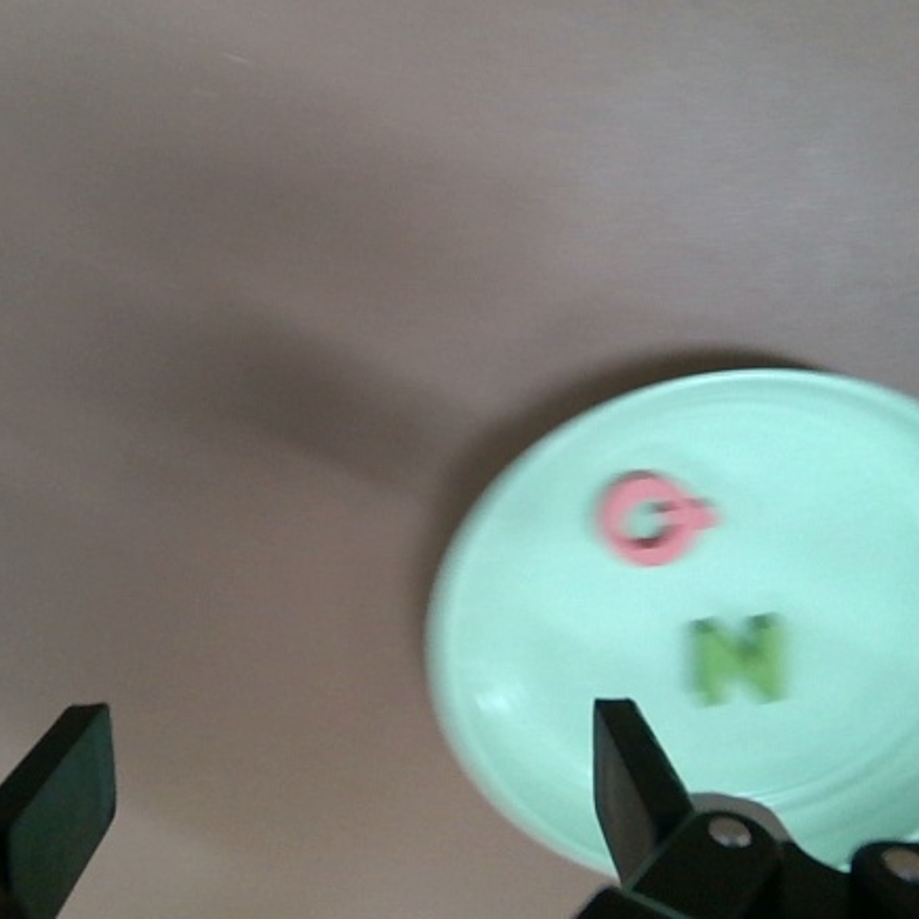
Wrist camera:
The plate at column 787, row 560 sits 18.1 centimetres from the gripper's fingertips.
